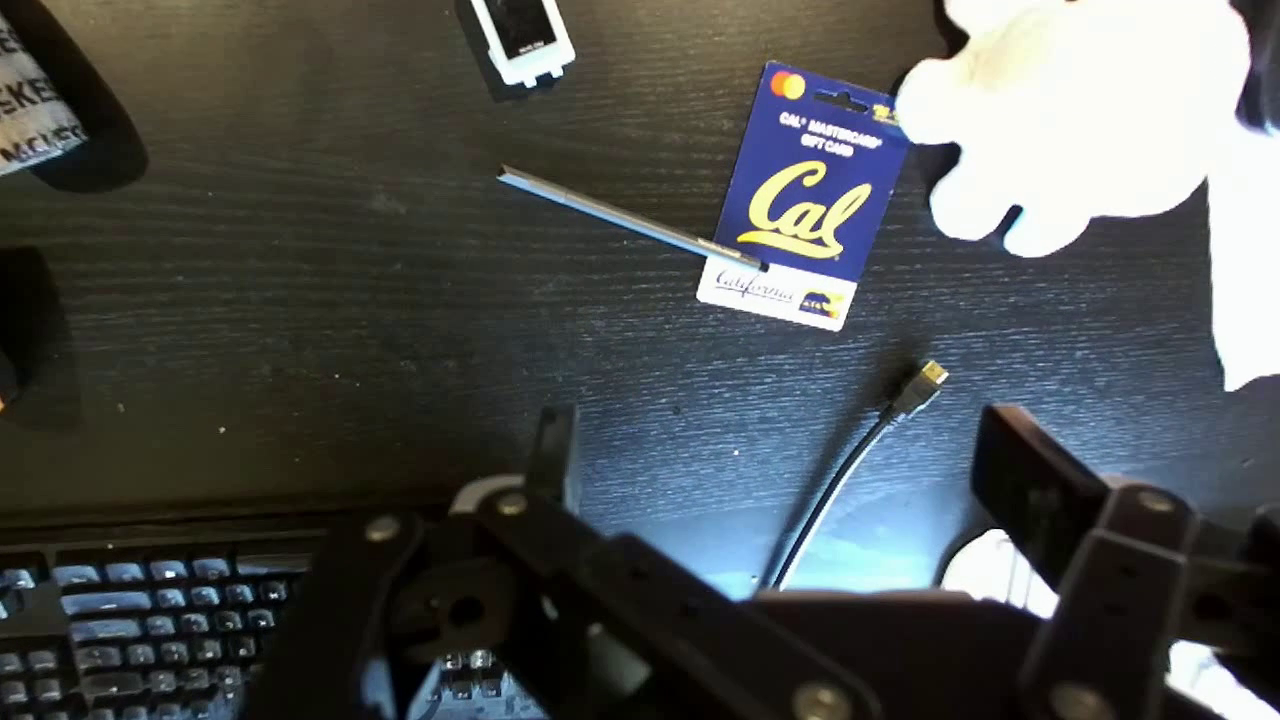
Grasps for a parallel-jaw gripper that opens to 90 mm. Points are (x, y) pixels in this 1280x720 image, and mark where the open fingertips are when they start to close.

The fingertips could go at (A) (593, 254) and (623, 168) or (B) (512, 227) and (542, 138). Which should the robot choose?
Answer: A

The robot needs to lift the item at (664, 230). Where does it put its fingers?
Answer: [[629, 249], [649, 197]]

